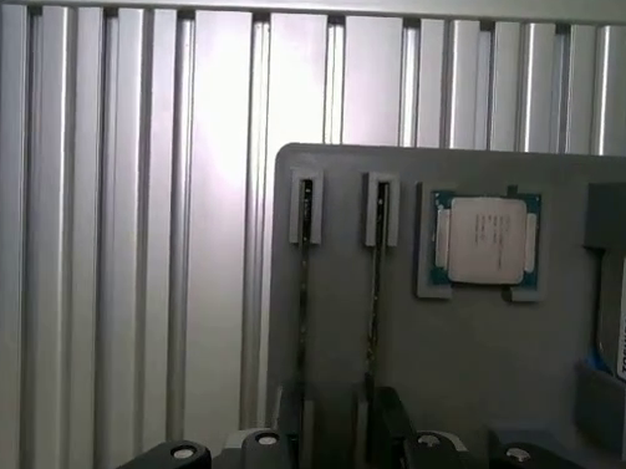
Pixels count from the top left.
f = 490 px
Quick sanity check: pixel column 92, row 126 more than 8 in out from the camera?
yep
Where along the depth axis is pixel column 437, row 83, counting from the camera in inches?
10.2 in
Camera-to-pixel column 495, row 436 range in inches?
10.0 in
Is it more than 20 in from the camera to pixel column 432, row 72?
nope
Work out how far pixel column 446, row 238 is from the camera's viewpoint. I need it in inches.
9.5 in
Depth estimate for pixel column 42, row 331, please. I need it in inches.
10.2 in
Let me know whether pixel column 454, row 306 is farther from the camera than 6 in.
yep
